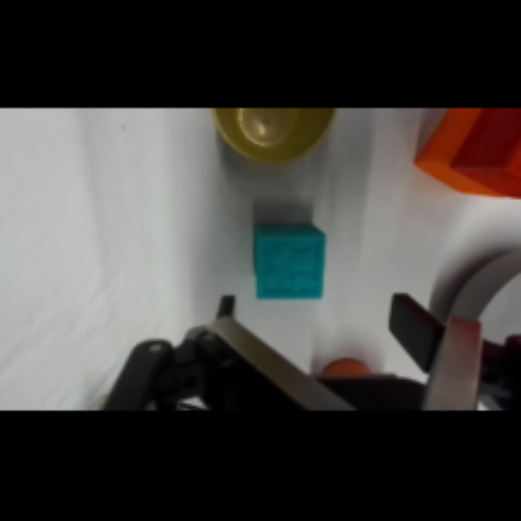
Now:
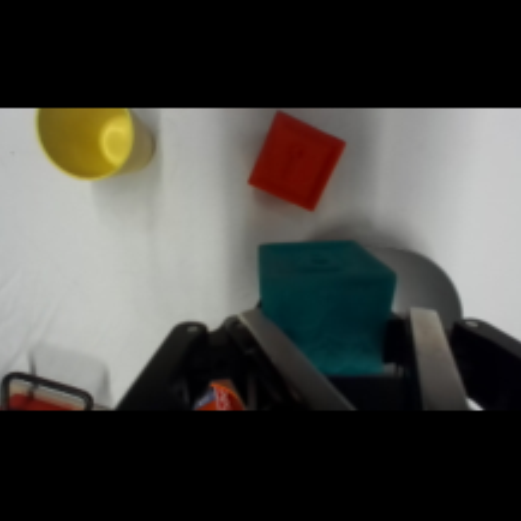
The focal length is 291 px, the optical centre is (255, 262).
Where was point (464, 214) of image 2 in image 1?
out of view
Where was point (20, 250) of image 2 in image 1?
[124, 247]
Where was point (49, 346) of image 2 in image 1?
hidden
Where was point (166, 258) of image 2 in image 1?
hidden
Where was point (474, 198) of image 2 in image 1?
out of view
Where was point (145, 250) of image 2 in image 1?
hidden
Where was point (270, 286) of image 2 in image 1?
moved
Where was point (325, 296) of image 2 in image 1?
moved
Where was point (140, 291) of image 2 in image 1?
hidden
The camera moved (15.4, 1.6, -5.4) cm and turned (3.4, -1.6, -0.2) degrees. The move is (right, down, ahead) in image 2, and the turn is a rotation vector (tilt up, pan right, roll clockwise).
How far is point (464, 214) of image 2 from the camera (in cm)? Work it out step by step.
In image 1: out of view, so can't triangulate
Estimated depth ≈ 32.2 cm
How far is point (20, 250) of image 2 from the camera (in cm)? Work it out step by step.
In image 1: (124, 247)
Lens distortion: small
Corrected for the turn = (124, 247) rotated by (-3.4, 1.6, 0.2) degrees = (134, 264)
Disparity in x = 134 - 20 = 114 px
Pixels from centre = 134 - 255 = -121 px
Depth = (focal length * move right - pixels from centre * move ahead) / disparity = (291 * 15.4 - (-121) * (-5.4)) / 114 = (4481.4 - 653.4) / 114 = 3828 / 114 = 33.6 cm
